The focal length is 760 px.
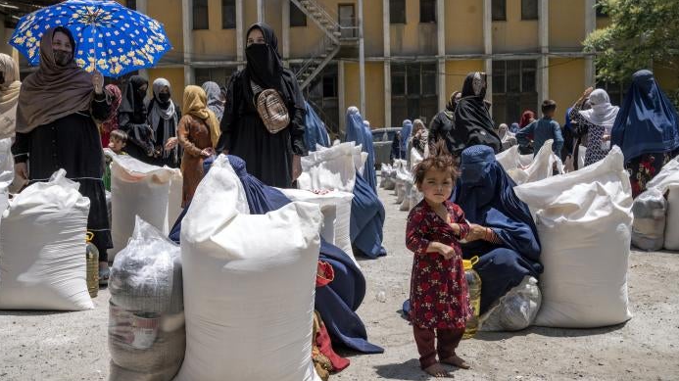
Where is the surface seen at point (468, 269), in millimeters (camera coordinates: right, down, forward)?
(710, 435, 4161)

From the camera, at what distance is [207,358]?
2.92m

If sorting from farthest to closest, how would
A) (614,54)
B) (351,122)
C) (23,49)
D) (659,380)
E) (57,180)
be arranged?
(614,54), (351,122), (23,49), (57,180), (659,380)

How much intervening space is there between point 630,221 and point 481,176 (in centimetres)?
89

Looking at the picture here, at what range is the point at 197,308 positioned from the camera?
291 centimetres

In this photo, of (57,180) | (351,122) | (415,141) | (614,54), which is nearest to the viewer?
(57,180)

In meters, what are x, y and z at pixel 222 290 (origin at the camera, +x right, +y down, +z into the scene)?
(-0.44, 0.37, 2.84)

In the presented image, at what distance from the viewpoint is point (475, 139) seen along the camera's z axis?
6595mm

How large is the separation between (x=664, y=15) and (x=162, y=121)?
1597cm

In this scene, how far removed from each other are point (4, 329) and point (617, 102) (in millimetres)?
27480

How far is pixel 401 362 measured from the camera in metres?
3.79

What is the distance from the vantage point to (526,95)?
28.3 metres

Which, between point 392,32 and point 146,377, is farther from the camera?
point 392,32

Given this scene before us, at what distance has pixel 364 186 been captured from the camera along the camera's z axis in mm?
6992

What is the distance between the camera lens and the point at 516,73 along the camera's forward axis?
1114 inches

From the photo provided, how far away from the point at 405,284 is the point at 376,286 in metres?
0.23

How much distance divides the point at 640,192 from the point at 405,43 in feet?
69.4

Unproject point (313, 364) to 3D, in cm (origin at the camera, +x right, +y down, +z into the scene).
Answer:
(-11, 75, 327)

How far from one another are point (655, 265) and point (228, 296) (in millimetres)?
4471

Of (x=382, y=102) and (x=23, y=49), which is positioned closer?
(x=23, y=49)

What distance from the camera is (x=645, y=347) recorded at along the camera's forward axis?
4040 millimetres

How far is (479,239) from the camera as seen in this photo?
4321 millimetres

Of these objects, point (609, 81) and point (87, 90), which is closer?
point (87, 90)
